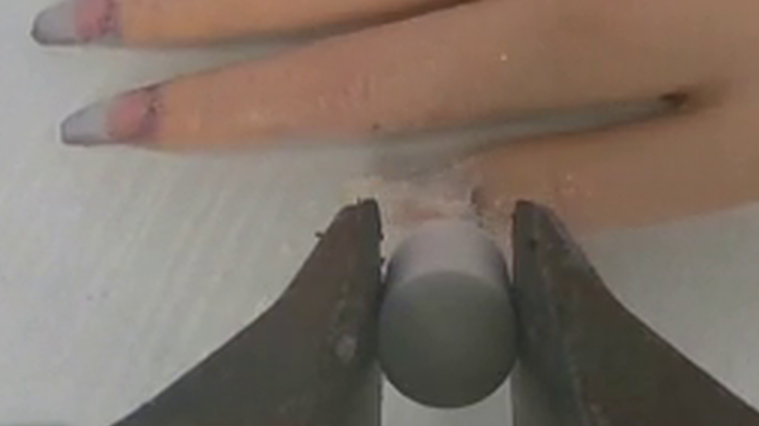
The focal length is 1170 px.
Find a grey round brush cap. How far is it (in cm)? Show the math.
Position in the image: (448, 325)
Opposite edges: (448, 217), (448, 409)
Size in the image = 409 − 217 = 192 px
Real size ≈ 2.1 cm
Distance from the camera = focal length × real size ÷ size in the image = 1170 × 2.1 ÷ 192 = 12.8 cm
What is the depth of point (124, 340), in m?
0.208
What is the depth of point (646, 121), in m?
0.189
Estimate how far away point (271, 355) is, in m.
0.096
